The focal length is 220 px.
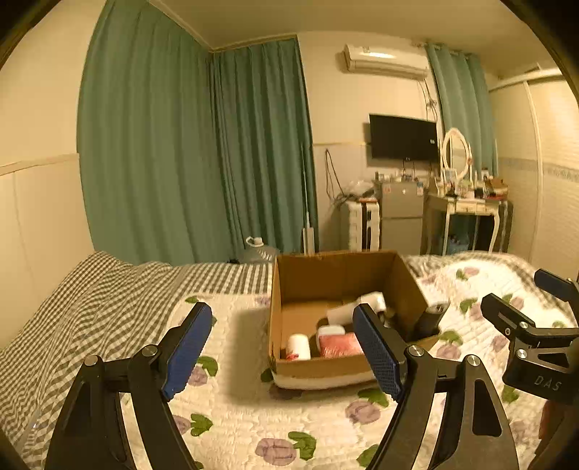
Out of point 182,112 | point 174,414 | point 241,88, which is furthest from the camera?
point 241,88

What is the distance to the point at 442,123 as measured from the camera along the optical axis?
1.576 metres

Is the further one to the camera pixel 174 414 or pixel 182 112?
pixel 182 112

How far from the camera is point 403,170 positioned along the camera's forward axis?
71.80 inches

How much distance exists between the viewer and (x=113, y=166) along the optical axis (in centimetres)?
82.9

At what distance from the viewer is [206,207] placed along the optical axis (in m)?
1.812

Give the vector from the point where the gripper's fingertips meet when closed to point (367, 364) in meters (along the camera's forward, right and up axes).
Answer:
(0.090, 0.101, -0.102)

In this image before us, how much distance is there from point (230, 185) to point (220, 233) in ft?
1.633

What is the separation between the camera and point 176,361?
0.071 meters

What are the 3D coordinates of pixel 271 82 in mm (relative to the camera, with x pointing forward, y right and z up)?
(1802, -92, 1678)

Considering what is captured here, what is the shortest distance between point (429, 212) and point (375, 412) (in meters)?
2.112

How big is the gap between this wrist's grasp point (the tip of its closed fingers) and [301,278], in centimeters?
25.7

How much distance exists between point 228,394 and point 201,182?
1.750 m

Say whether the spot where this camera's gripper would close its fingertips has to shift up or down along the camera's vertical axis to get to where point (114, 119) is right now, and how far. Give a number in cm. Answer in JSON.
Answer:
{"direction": "up", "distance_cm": 69.6}

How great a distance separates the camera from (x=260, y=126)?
197.1 cm

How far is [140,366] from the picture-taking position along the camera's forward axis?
6.2 cm

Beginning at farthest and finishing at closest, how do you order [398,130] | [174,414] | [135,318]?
[398,130] > [135,318] > [174,414]

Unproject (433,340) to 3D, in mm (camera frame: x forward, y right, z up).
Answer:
(212, 190, -116)

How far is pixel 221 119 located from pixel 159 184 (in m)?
1.185

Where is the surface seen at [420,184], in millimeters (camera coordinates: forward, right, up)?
(1537, 1162, 529)

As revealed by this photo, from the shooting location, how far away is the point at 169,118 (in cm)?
121.6

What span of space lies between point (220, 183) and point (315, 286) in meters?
1.991

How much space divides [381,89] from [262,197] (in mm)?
1673

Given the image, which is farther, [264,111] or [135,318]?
[264,111]

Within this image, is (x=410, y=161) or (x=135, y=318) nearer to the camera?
(x=135, y=318)

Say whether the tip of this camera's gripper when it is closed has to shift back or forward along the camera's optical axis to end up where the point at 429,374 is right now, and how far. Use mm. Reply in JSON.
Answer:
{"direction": "back", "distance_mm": 74}

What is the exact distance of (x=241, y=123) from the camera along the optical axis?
77.84 inches
